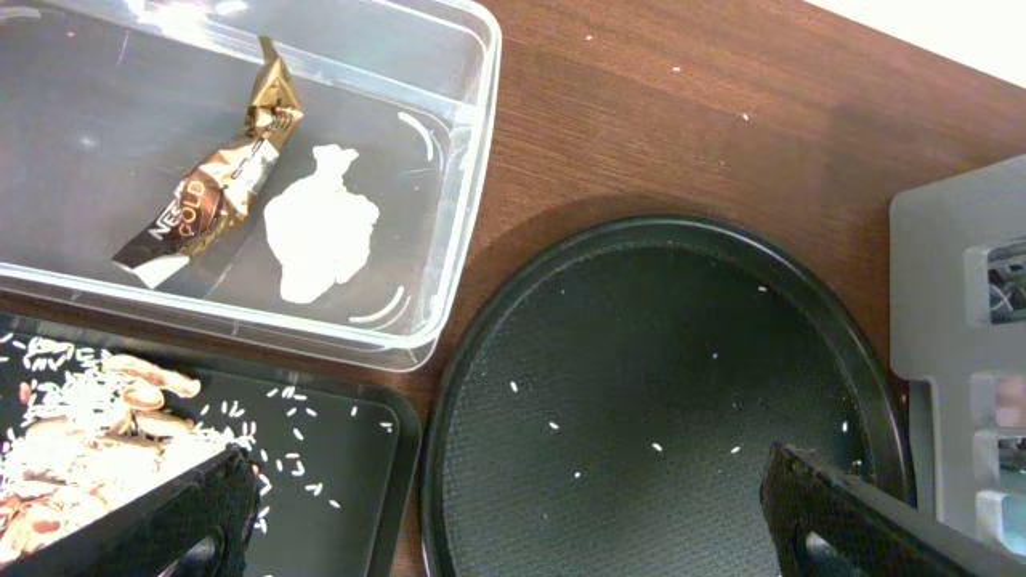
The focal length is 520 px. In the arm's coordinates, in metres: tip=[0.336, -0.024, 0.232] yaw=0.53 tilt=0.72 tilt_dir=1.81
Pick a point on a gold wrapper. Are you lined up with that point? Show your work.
Gold wrapper: pixel (218, 186)
Going straight down, the gripper lands at: (416, 429)
Gap right in the image ≈ -0.120 m
Gap up in the image ≈ 0.133 m
Image right, in the arm's axes = (cos(yaw), sin(yaw)) = (cos(0.53), sin(0.53)) = (0.863, 0.506)
Image up, in the arm's axes = (-sin(yaw), cos(yaw)) = (-0.506, 0.863)
Move = gap right × image right + gap up × image up = -0.120 × (0.863, 0.506) + 0.133 × (-0.506, 0.863) = (-0.171, 0.054) m
New position = tip + move = (0.336, -0.024) + (-0.171, 0.054) = (0.165, 0.030) m
Distance to move = √((-0.171)² + 0.054²) = 0.179 m
Lined up (within 0.02 m)? 0.179 ≥ 0.02, so no
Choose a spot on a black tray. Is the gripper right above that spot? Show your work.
Black tray: pixel (323, 539)
Going straight down, the gripper lands at: (416, 429)
Gap right in the image ≈ -0.049 m
Gap up in the image ≈ -0.063 m
Image right, in the arm's axes = (cos(yaw), sin(yaw)) = (cos(0.53), sin(0.53)) = (0.863, 0.506)
Image up, in the arm's axes = (-sin(yaw), cos(yaw)) = (-0.506, 0.863)
Move = gap right × image right + gap up × image up = -0.049 × (0.863, 0.506) + (-0.063) × (-0.506, 0.863) = (-0.010, -0.079) m
New position = tip + move = (0.336, -0.024) + (-0.010, -0.079) = (0.326, -0.103) m
Distance to move = √((-0.010)² + (-0.079)²) = 0.080 m
Lined up (within 0.02 m)? 0.080 ≥ 0.02, so no
